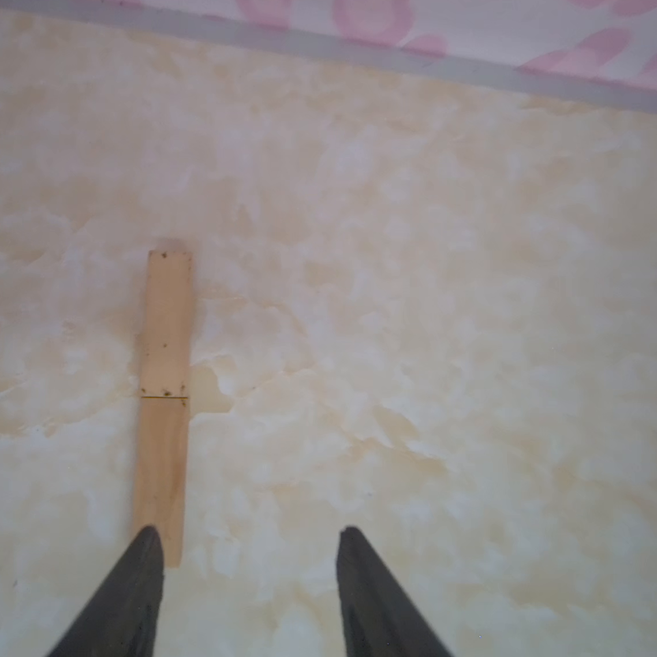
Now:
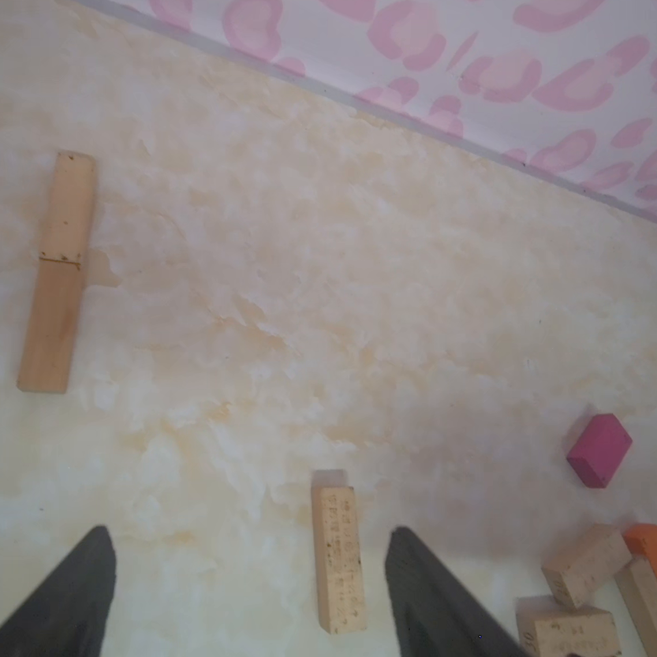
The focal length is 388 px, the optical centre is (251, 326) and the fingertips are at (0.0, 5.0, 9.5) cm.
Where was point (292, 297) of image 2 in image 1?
[452, 398]
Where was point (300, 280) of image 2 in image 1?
[462, 373]
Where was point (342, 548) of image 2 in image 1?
out of view
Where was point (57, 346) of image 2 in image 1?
[168, 510]
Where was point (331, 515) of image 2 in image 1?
out of view
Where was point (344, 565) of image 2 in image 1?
out of view
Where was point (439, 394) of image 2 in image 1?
out of view
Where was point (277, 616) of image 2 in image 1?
out of view
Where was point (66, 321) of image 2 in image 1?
[175, 477]
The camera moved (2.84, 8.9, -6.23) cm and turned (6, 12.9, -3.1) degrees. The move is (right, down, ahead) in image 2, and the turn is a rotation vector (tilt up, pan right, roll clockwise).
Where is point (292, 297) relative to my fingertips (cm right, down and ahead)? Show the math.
Same point in image 1: (452, 398)
Lens distortion: small
Corrected for the turn = (452, 398) rotated by (-6, -12.9, 3.1) degrees = (350, 441)
Disparity in y = 441 − 297 = 144 px
Pixels from centre = 441 − 326 = 115 px
Depth = (focal length × move down − pixels from centre × move ahead) ÷ disparity = (388 × 8.9 − 115 × (-6.23)) ÷ 144 = (3453.2 − (-716.45)) ÷ 144 = 4169.65 ÷ 144 = 29.0 cm
Right of the camera ≈ 3.1 cm
Down from the camera ≈ -2.0 cm
Offset = (right, down, depth) − fingertips = (3.1, -2.0, 29.0) − (0.0, 5.0, 9.5) = (3.1, -7.0, 19.5) cm
Would the fingertips close on that exact spot? no
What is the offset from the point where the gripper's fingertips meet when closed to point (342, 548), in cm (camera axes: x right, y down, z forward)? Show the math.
Same point in image 1: out of view, so can't triangulate
Estimated depth ≈ 24.4 cm
Right of the camera ≈ 5.7 cm
Down from the camera ≈ 13.1 cm
Offset = (right, down, depth) − fingertips = (5.7, 13.1, 24.4) − (0.0, 5.0, 9.5) = (5.7, 8.1, 14.9) cm
Would the fingertips close on that exact spot? no
